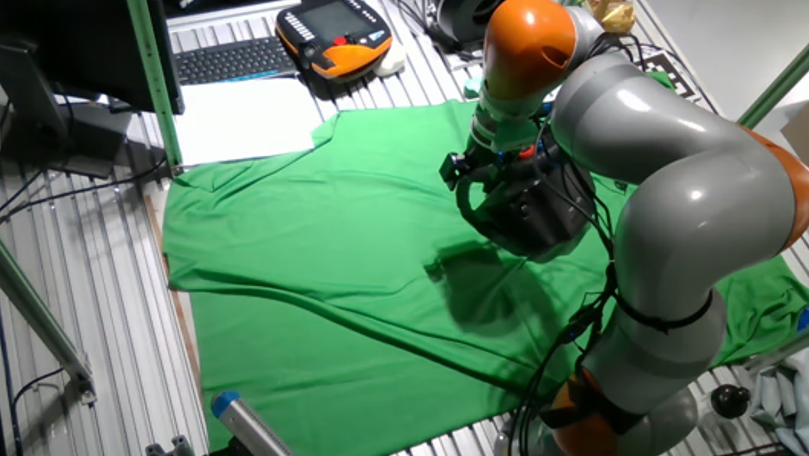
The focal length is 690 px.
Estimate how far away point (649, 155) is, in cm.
82.4
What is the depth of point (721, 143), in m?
0.766
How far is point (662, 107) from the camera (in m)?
0.811
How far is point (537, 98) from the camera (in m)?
1.049
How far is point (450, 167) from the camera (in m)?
1.245
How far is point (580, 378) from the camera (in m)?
0.949
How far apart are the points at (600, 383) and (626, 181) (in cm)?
26.6
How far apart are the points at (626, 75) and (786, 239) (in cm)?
26.5
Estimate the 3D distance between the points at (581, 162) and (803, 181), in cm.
24.5
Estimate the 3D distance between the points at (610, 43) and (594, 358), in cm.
43.4
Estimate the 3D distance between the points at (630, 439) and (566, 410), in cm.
8.9
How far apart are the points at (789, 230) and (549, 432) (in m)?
0.426
